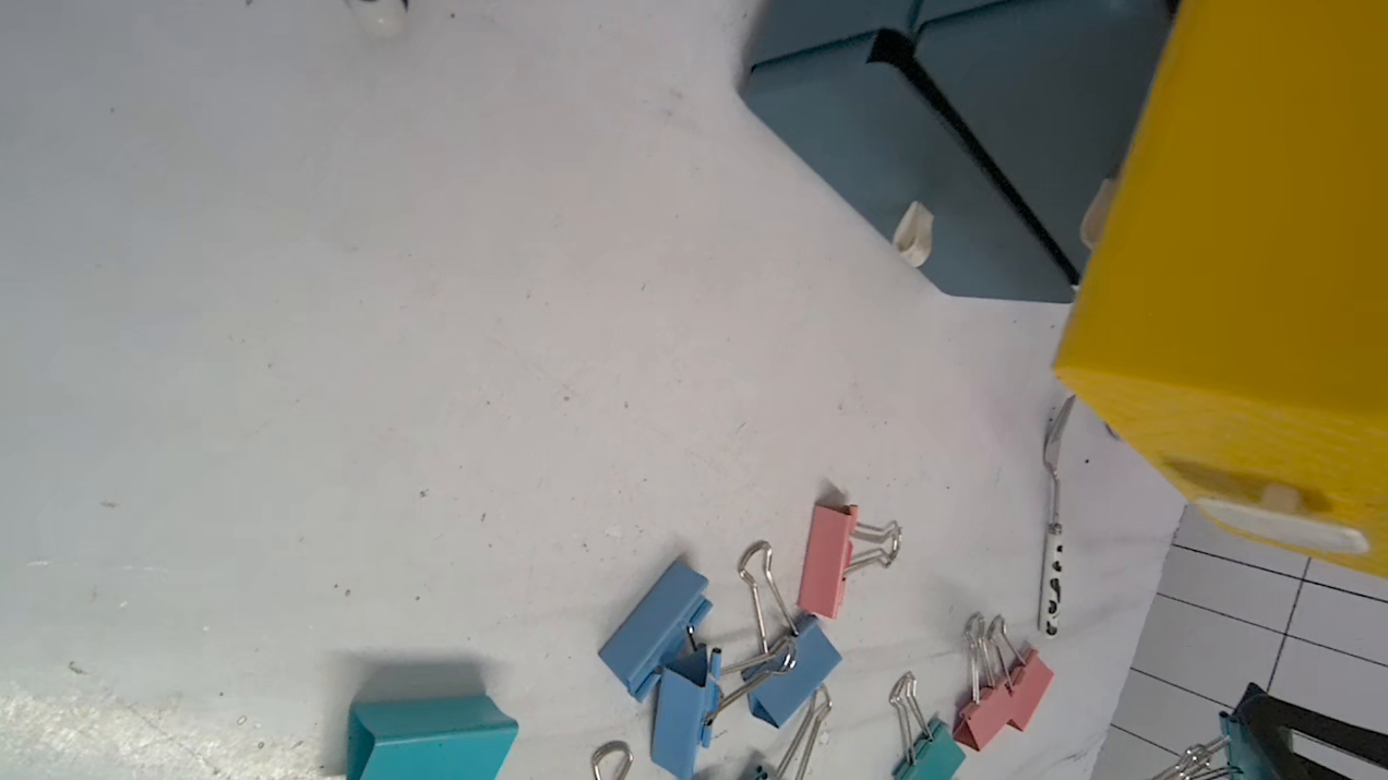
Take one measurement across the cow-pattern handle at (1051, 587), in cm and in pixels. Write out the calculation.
Physical span: about 8.5 cm
Edge pixels: (1049, 636), (1055, 523)
Apparent span = sqrt((1055 - 1049)^2 + (636 - 523)^2) = 113 px
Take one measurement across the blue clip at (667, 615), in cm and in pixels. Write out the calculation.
Physical span: about 5.1 cm
Edge pixels: (619, 679), (699, 575)
Apparent span = sqrt((699 - 619)^2 + (679 - 575)^2) = 131 px
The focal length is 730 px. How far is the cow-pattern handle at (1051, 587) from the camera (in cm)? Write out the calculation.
Distance from the camera = focal length * physical span / apparent span = 730 * 8.5 / 113 = 54.9 cm
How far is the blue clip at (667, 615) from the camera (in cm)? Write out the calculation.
Distance from the camera = focal length * physical span / apparent span = 730 * 5.1 / 131 = 28.4 cm
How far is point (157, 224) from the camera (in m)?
0.188
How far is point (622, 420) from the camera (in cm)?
29.0
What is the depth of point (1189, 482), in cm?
22.7
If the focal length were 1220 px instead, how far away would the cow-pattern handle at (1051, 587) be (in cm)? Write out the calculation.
Distance from the camera = focal length * physical span / apparent span = 1220 * 8.5 / 113 = 91.8 cm
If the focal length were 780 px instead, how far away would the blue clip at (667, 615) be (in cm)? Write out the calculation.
Distance from the camera = focal length * physical span / apparent span = 780 * 5.1 / 131 = 30.4 cm
